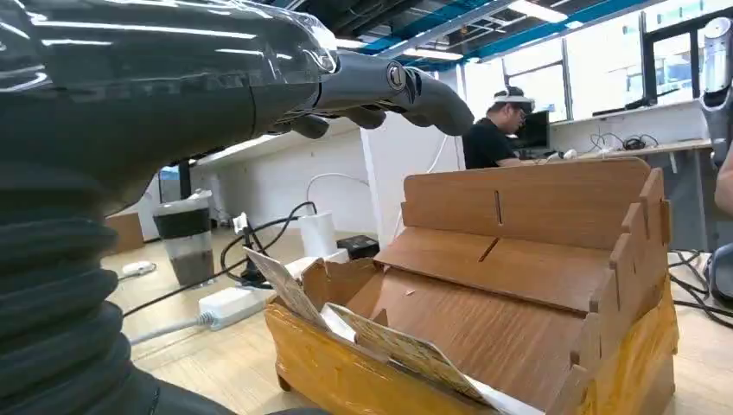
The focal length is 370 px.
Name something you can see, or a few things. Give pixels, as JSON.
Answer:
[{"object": "cards", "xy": [405, 350]}]

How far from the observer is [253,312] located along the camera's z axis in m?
0.492
